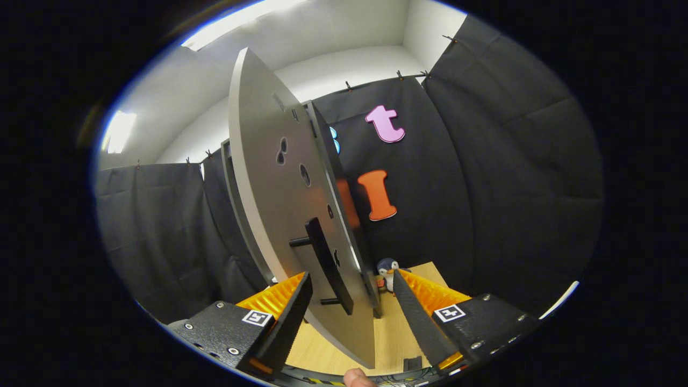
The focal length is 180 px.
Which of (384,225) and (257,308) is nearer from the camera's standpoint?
(257,308)

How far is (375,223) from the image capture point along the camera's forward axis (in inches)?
35.26

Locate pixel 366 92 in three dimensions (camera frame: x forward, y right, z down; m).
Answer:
(0.853, 0.104, -0.735)

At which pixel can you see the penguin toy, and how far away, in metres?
(387,271), 0.641 metres

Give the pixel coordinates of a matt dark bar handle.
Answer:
(328, 263)

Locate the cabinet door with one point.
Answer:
[279,177]

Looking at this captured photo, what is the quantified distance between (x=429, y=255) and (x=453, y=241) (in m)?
0.162

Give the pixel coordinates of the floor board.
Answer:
[387,332]

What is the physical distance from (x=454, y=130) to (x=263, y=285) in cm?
168.3

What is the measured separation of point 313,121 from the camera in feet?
1.432

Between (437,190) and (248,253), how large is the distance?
1282 millimetres

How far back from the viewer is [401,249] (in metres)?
0.877

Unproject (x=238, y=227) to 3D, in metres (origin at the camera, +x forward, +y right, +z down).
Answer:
(1.042, -0.770, 0.212)

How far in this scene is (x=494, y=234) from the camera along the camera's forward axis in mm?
671

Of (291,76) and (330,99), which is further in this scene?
(291,76)

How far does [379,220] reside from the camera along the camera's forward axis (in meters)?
0.887

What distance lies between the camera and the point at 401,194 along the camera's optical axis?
0.861 m

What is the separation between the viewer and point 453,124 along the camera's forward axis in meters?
0.753

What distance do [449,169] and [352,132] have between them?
22.02 inches

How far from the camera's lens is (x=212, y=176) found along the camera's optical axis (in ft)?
3.528

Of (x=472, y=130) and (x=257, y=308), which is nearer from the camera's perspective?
(x=257, y=308)
